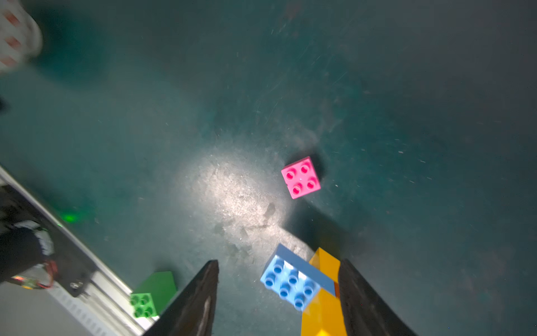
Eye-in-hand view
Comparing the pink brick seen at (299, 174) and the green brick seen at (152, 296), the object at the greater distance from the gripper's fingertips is the green brick.
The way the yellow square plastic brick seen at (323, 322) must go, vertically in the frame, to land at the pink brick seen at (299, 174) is up.
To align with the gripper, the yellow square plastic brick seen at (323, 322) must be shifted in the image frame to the left.
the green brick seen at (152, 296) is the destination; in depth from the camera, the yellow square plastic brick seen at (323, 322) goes farther
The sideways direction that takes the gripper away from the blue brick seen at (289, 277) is left.
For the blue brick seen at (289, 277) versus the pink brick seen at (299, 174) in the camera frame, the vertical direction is down.
